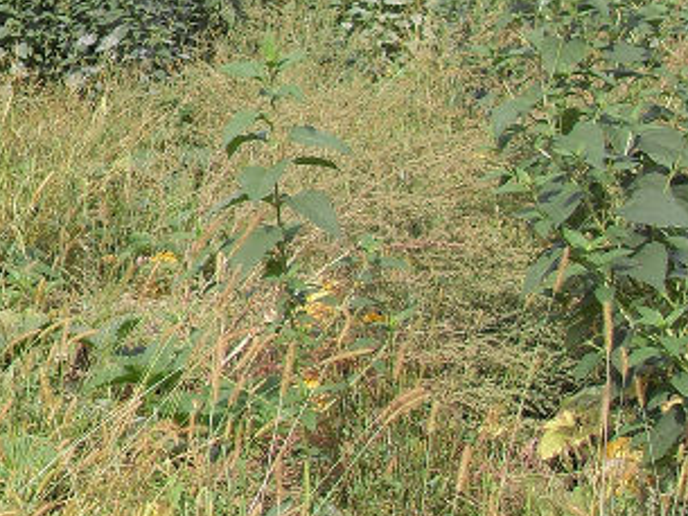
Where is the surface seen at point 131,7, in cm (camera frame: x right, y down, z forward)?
(-86, -102, 591)

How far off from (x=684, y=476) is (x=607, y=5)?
1.04m

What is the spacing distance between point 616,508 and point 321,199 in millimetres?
801

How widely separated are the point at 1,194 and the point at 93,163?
15.4 inches

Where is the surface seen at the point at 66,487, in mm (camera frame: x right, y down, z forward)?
(-483, 404, 2536)

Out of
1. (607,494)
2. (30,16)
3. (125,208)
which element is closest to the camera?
(607,494)

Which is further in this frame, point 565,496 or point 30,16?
point 30,16

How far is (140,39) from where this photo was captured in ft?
19.6

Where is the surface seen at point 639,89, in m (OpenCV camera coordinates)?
(0.72, -0.42, 3.82)

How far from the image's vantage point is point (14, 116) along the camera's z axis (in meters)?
4.94

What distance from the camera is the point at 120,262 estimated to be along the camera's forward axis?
406 cm

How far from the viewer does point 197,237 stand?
3.85 meters

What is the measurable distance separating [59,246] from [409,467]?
1.55m

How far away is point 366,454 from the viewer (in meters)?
2.99

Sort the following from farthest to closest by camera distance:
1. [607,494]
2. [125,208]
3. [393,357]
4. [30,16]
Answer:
[30,16]
[125,208]
[393,357]
[607,494]

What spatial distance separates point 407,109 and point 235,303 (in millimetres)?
1985

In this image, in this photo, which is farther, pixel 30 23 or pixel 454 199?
pixel 30 23

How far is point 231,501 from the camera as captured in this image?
8.38ft

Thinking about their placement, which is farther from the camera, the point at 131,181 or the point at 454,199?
the point at 131,181

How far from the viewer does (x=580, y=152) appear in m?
2.89

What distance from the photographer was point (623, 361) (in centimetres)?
277

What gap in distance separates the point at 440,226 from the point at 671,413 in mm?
820

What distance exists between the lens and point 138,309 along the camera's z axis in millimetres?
3416
